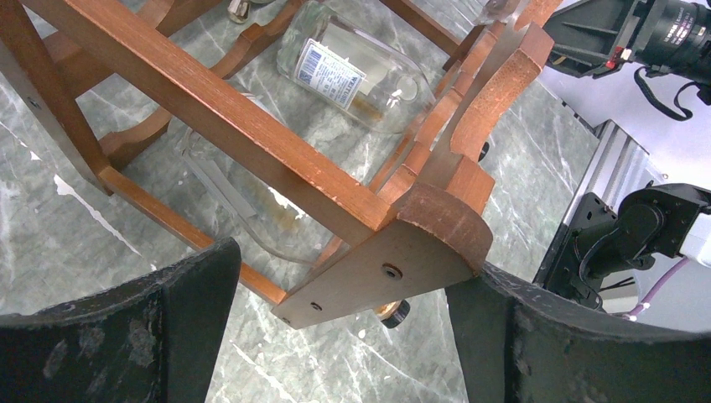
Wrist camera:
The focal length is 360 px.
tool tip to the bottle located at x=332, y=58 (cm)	27.7
